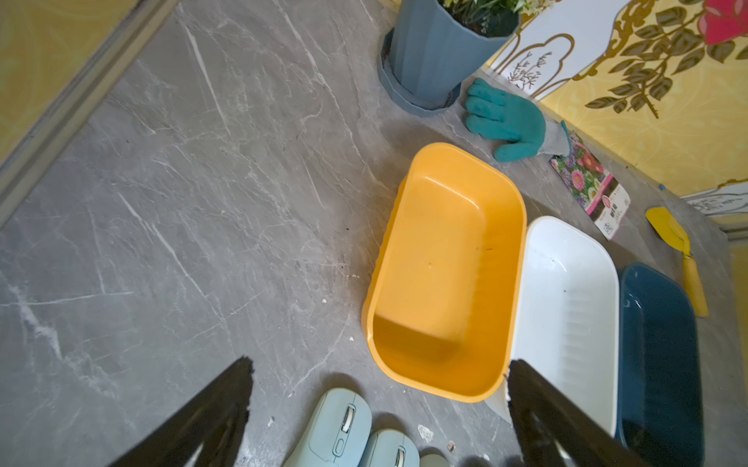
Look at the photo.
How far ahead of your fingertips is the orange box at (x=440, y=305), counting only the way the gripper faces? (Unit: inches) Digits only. 7.5
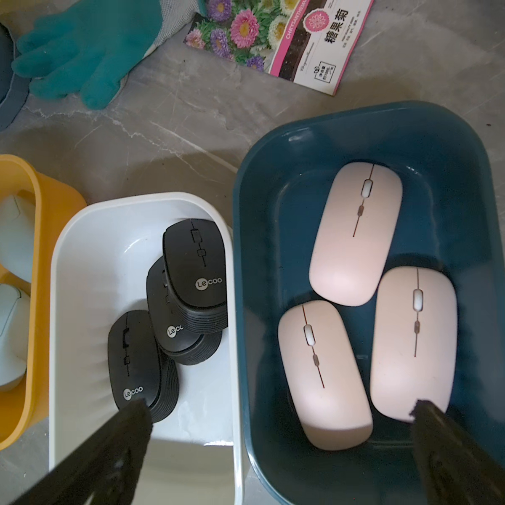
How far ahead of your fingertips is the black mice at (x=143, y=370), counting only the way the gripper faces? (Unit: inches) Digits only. 4.7
